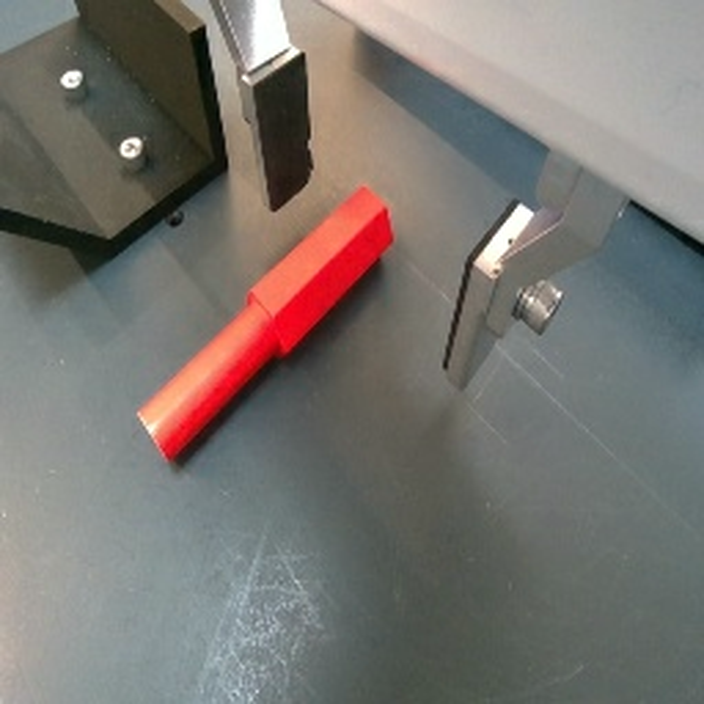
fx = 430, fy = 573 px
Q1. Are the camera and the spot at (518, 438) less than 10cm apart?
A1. No

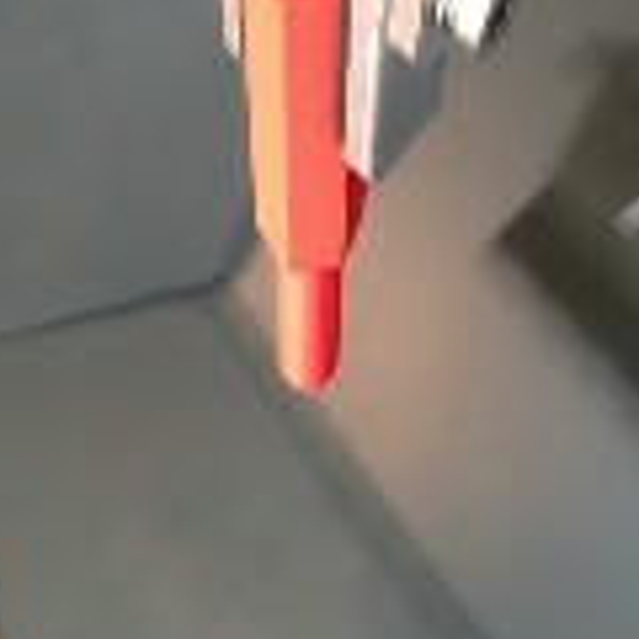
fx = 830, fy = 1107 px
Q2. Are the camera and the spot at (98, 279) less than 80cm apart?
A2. Yes

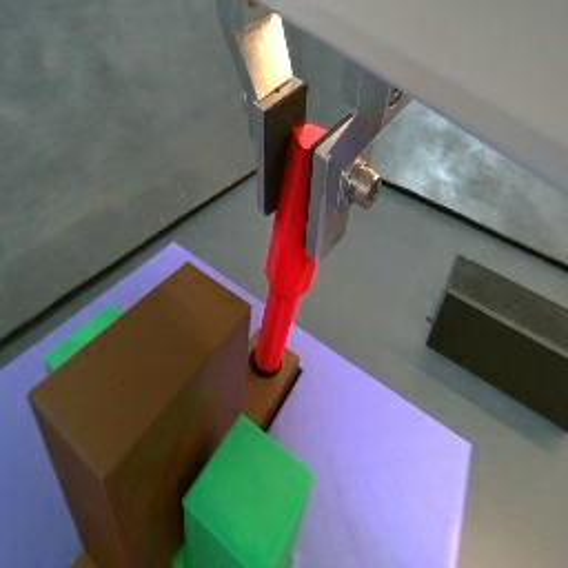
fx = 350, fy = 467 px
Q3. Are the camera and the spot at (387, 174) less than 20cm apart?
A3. No

